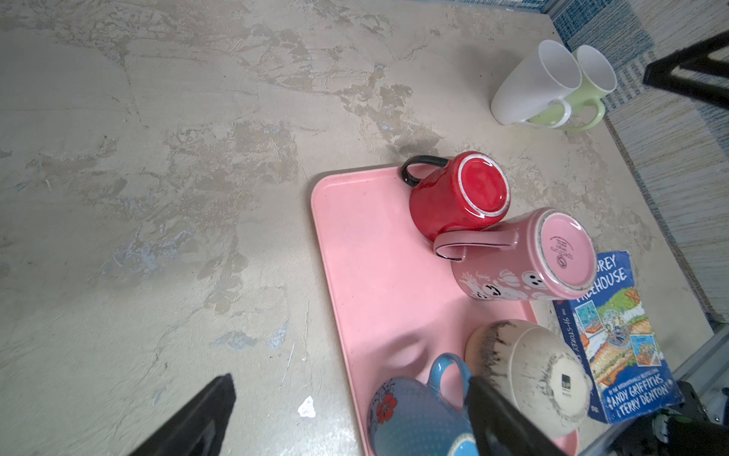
**Question:** Assuming the lens faces south, is the blue mug at (416, 425) west or east of the white mug at (545, 78)? Answer in JSON.
**Answer:** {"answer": "east"}

**Question:** If the photo were mistakenly rotated 180 degrees and then flipped top-to-bottom, which side of centre would the green mug at (590, 89) be on, left or right? Answer in JSON.
**Answer:** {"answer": "left"}

**Question:** Taking error as where the robot ended minus where it should be, in image x increasing rightward: if it should be at the blue mug at (416, 425) but ended at the green mug at (590, 89), is the error positive or negative? Answer in JSON.
**Answer:** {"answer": "positive"}

**Question:** Would the horizontal pixel coordinate of the centre be larger than that of the handle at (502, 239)? Answer in JSON.
**Answer:** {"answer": "no"}

